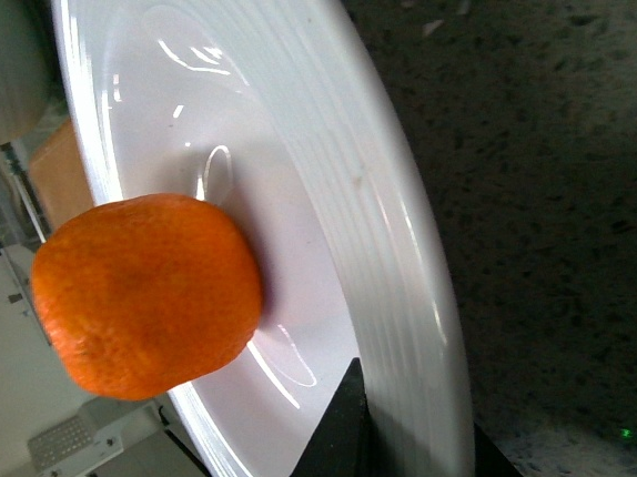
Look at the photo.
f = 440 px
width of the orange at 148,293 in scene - 6.5cm
